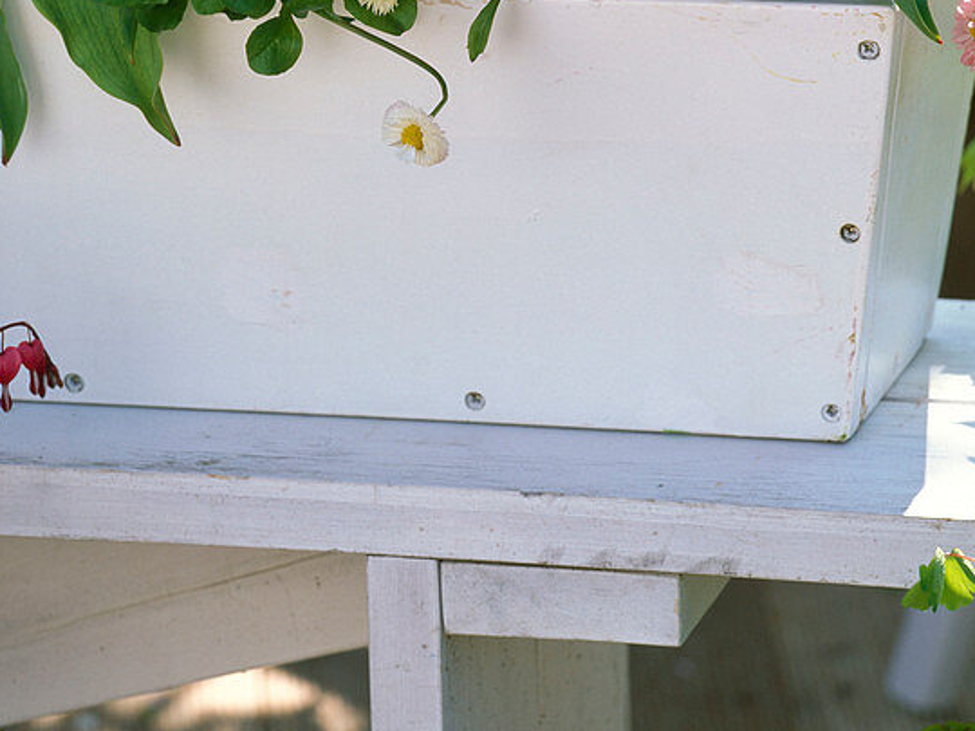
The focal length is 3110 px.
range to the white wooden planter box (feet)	5
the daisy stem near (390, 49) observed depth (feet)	4
